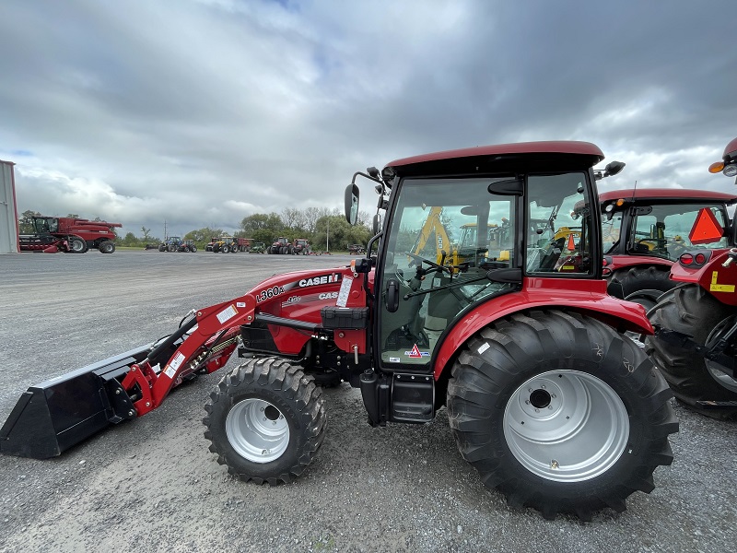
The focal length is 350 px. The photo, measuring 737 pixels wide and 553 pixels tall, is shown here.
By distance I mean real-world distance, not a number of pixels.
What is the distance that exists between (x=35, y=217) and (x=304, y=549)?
3310 cm

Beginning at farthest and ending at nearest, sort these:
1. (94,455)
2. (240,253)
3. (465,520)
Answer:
1. (240,253)
2. (94,455)
3. (465,520)

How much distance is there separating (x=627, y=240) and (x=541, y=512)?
5273 mm

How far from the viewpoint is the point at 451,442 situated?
8.70ft

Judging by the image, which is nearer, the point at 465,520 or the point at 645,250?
the point at 465,520

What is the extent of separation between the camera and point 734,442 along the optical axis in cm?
265

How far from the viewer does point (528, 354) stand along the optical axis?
186 cm

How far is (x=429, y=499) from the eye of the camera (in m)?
2.10

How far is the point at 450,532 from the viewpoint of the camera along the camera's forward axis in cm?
187

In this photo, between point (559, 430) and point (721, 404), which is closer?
point (559, 430)

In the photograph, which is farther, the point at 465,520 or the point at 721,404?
the point at 721,404

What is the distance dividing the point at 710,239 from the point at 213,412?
358 cm

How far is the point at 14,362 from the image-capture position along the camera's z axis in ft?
14.3

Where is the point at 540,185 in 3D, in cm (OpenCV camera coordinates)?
(107, -56, 215)

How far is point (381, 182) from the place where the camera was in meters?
2.52

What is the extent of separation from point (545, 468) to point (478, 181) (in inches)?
70.0

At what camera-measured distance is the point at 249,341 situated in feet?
9.06

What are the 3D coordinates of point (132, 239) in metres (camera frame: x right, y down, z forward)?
(-47.63, -7.52, 69.75)

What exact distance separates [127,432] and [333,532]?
1.98 meters

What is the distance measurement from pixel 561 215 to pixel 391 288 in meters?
1.17

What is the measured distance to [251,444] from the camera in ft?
7.72

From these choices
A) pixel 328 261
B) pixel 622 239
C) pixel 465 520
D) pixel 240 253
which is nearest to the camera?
pixel 465 520

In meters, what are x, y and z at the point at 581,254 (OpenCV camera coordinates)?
(1.34, -0.14, 2.17)
